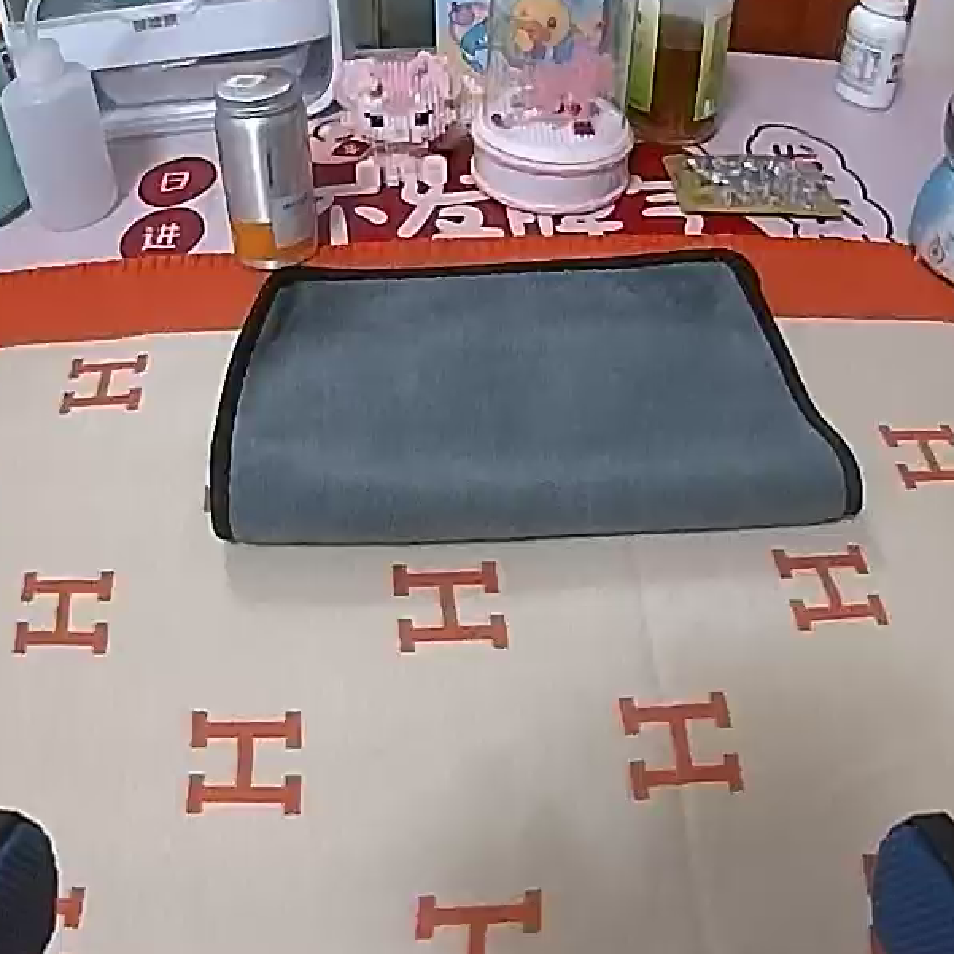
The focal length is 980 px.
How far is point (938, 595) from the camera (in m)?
0.423
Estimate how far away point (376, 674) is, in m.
0.403
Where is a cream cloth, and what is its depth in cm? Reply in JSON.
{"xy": [461, 741], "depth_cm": 38.5}
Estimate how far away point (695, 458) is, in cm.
44.3
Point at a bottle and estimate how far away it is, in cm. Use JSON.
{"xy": [684, 18], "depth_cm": 57.6}
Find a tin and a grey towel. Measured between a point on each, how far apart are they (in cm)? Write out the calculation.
Tin: at (266, 169), depth: about 51.4 cm
Grey towel: at (533, 404), depth: about 47.9 cm
Difference in the image plane: about 20.2 cm
Depth difference = 51.4 - 47.9 = 3.5 cm
Straight-line distance = sqrt(difference in the image plane^2 + depth difference^2) = sqrt(20.2^2 + 3.5^2) = 20.5 cm
